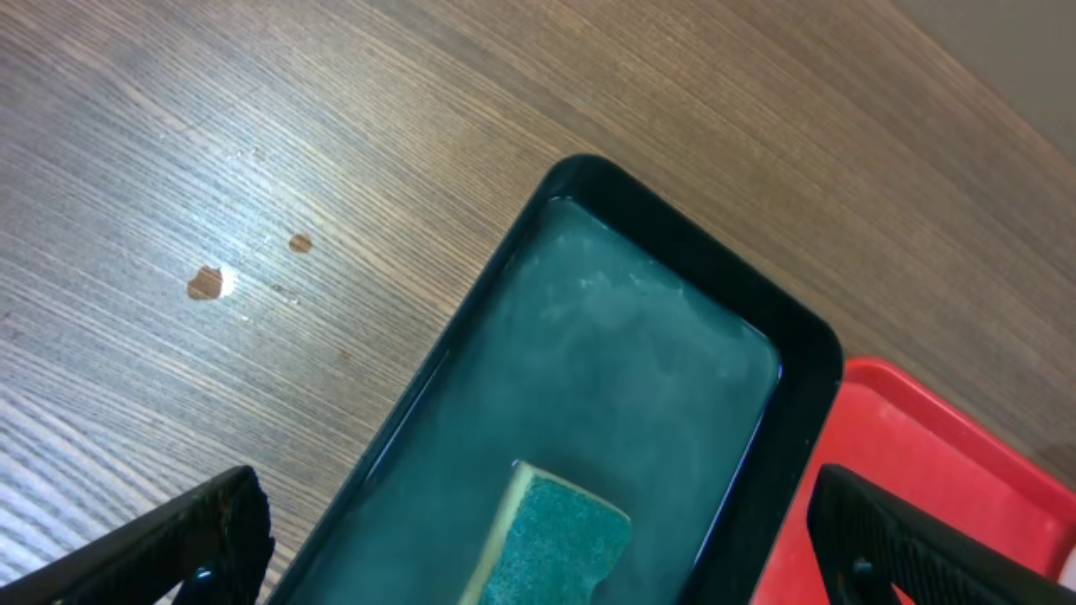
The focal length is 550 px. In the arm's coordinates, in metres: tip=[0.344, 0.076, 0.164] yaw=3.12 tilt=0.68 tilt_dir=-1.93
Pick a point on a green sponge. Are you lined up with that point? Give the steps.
Green sponge: pixel (559, 538)
Where the gripper would land if it went straight down: (441, 436)
Gap right in the picture: about 0.051 m
Gap up in the picture: about -0.043 m
Picture right, in the arm's axes = (cos(yaw), sin(yaw)) = (cos(3.12), sin(3.12)) = (-1.000, 0.022)
Picture up, in the arm's axes = (-sin(yaw), cos(yaw)) = (-0.022, -1.000)
Move = gap right * picture right + gap up * picture up = 0.051 * (-1.000, 0.022) + (-0.043) * (-0.022, -1.000) = (-0.050, 0.044) m
Target = tip + move = (0.344, 0.076) + (-0.050, 0.044) = (0.294, 0.120) m
Distance to move = sqrt((-0.050)^2 + 0.044^2) = 0.067 m
Lined up (within 0.02 m)? 0.067 >= 0.02, so no
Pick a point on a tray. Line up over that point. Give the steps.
Tray: pixel (898, 436)
Where the gripper would land if it went straight down: (441, 436)
Gap right in the picture: about 0.276 m
Gap up in the picture: about -0.001 m
Picture right, in the arm's axes = (cos(yaw), sin(yaw)) = (cos(3.12), sin(3.12)) = (-1.000, 0.022)
Picture up, in the arm's axes = (-sin(yaw), cos(yaw)) = (-0.022, -1.000)
Move = gap right * picture right + gap up * picture up = 0.276 * (-1.000, 0.022) + (-0.001) * (-0.022, -1.000) = (-0.276, 0.007) m
Target = tip + move = (0.344, 0.076) + (-0.276, 0.007) = (0.068, 0.083) m
Distance to move = sqrt((-0.276)^2 + 0.007^2) = 0.276 m
Lined up before the move (within 0.02 m)? 0.276 >= 0.02, so no
